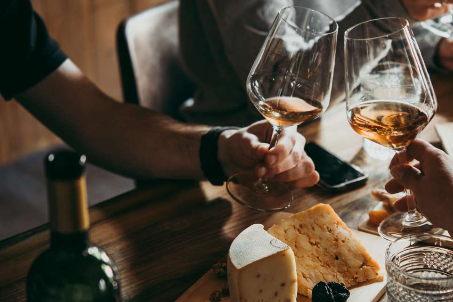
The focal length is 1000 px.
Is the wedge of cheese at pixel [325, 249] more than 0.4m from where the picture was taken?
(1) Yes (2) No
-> (1) Yes
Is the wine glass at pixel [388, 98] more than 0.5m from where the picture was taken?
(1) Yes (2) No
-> (1) Yes
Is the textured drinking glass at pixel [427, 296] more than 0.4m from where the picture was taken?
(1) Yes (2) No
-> (1) Yes
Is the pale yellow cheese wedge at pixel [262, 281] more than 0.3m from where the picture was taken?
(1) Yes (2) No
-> (1) Yes
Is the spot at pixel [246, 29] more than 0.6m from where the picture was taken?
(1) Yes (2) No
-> (1) Yes
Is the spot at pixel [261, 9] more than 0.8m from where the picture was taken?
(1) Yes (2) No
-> (1) Yes
